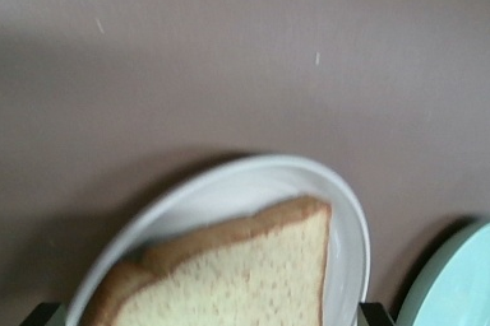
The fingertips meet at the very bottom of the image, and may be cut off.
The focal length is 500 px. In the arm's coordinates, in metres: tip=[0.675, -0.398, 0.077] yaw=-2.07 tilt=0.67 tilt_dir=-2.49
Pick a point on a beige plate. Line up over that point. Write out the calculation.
Beige plate: at (345, 236)
Where the gripper would land: (115, 213)
Gap right in the image ≈ 0.140 m
Gap up in the image ≈ -0.059 m
Image right, in the arm's axes = (cos(yaw), sin(yaw)) = (cos(-2.07), sin(-2.07)) = (-0.479, -0.878)
Image up, in the arm's axes = (-sin(yaw), cos(yaw)) = (0.878, -0.479)
Move = gap right · image right + gap up · image up = 0.140 · (-0.479, -0.878) + (-0.059) · (0.878, -0.479) = (-0.119, -0.095) m
Goal = tip + move = (0.675, -0.398) + (-0.119, -0.095) = (0.556, -0.493) m
Distance to move = √((-0.119)² + (-0.095)²) = 0.152 m
Lined up before the move (within 0.02 m)? 0.152 ≥ 0.02, so no
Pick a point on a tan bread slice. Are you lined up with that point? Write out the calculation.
Tan bread slice: at (215, 325)
Where the gripper would land: (115, 213)
Gap right in the image ≈ 0.041 m
Gap up in the image ≈ -0.077 m
Image right, in the arm's axes = (cos(yaw), sin(yaw)) = (cos(-2.07), sin(-2.07)) = (-0.479, -0.878)
Image up, in the arm's axes = (-sin(yaw), cos(yaw)) = (0.878, -0.479)
Move = gap right · image right + gap up · image up = 0.041 · (-0.479, -0.878) + (-0.077) · (0.878, -0.479) = (-0.087, 0.001) m
Goal = tip + move = (0.675, -0.398) + (-0.087, 0.001) = (0.588, -0.397) m
Distance to move = √((-0.087)² + 0.001²) = 0.087 m
Lined up (within 0.02 m)? 0.087 ≥ 0.02, so no
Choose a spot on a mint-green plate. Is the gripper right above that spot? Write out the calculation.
Mint-green plate: at (470, 298)
Where the gripper would land: (115, 213)
Gap right in the image ≈ 0.330 m
Gap up in the image ≈ -0.206 m
Image right, in the arm's axes = (cos(yaw), sin(yaw)) = (cos(-2.07), sin(-2.07)) = (-0.479, -0.878)
Image up, in the arm's axes = (-sin(yaw), cos(yaw)) = (0.878, -0.479)
Move = gap right · image right + gap up · image up = 0.330 · (-0.479, -0.878) + (-0.206) · (0.878, -0.479) = (-0.339, -0.191) m
Goal = tip + move = (0.675, -0.398) + (-0.339, -0.191) = (0.336, -0.589) m
Distance to move = √((-0.339)² + (-0.191)²) = 0.389 m
Lined up (within 0.02 m)? 0.389 ≥ 0.02, so no
